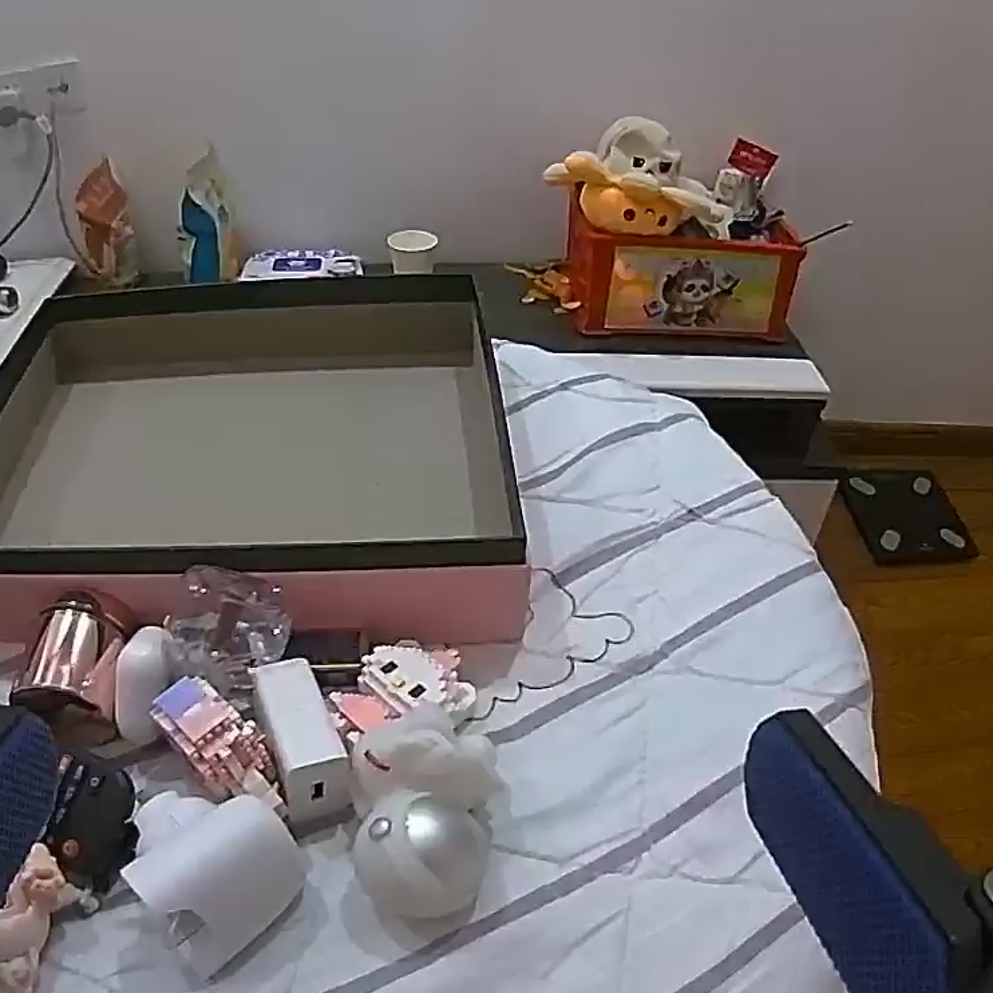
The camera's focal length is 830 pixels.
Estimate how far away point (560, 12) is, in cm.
107.2
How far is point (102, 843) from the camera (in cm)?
26.4
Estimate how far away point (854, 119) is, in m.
1.133
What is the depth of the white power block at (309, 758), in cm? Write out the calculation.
Physical span ≈ 6.1 cm
Endpoints: (281, 661), (326, 817)
Span in the image = √((326 − 281)² + (817 − 661)²) = 162 px
Distance = focal length × physical span / span in the image = 830 × 6.1 / 162 = 31.3 cm
